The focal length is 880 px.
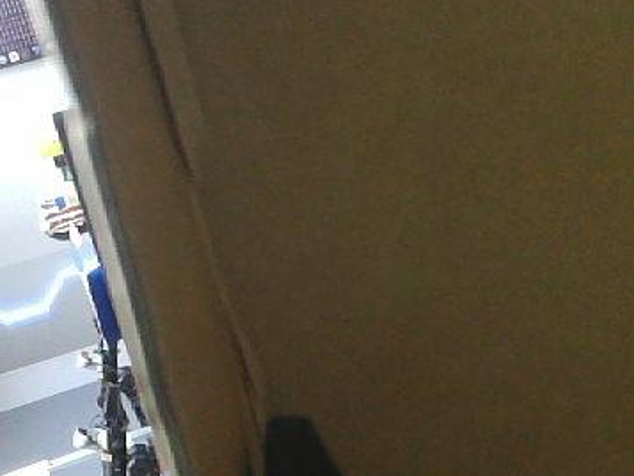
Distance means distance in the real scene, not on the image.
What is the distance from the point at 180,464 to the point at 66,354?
4.390 m

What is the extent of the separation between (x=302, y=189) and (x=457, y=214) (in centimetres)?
2.5

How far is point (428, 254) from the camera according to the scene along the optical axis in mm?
143

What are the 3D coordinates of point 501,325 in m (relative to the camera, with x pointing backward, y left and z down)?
(-0.148, -0.030, 0.015)

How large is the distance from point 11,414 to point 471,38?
4.439 metres

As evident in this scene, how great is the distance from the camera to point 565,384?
0.501ft

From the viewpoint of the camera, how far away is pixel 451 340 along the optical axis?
0.147m

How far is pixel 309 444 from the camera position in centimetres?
10.7

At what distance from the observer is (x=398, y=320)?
0.474 feet

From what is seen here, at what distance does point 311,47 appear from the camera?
0.132 metres

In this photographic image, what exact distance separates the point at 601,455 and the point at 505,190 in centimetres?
5.1

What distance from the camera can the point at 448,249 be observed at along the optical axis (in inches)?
5.64

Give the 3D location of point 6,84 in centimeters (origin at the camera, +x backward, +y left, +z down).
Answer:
(-367.0, 132.2, -65.6)

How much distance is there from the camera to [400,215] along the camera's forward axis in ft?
0.461

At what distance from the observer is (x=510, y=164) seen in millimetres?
142

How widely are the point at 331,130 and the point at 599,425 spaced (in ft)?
0.229

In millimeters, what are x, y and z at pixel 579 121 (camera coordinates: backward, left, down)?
(-143, -41, -18)
